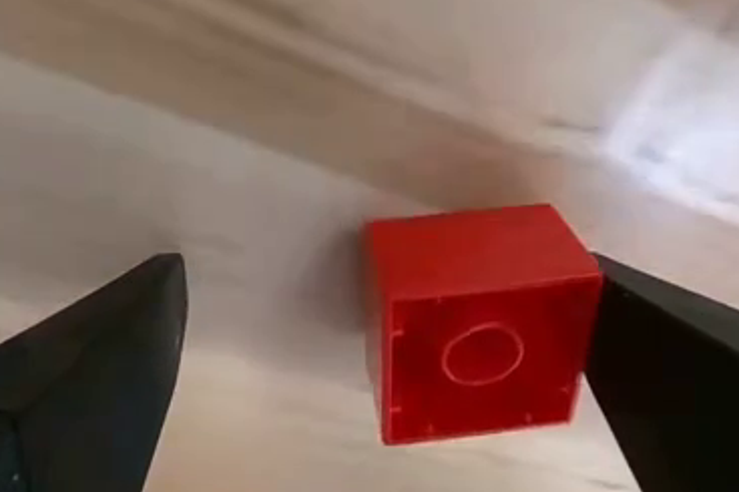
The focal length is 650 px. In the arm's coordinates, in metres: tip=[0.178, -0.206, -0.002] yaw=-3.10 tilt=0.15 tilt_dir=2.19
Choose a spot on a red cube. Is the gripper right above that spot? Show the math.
Red cube: pixel (484, 276)
Where the gripper would land: (384, 280)
Error right in the picture: about 0.012 m
Error up in the picture: about 0.009 m
Picture right, in the arm's axes = (cos(yaw), sin(yaw)) = (cos(-3.10), sin(-3.10)) = (-0.999, -0.042)
Picture up, in the arm's axes = (-sin(yaw), cos(yaw)) = (0.042, -0.999)
Move = error right * picture right + error up * picture up = 0.012 * (-0.999, -0.042) + 0.009 * (0.042, -0.999) = (-0.012, -0.009) m
Goal = tip + move = (0.178, -0.206) + (-0.012, -0.009) = (0.166, -0.215) m
Length of the move = sqrt((-0.012)^2 + (-0.009)^2) = 0.015 m
Lined up (within 0.02 m)? 0.015 < 0.02, so yes
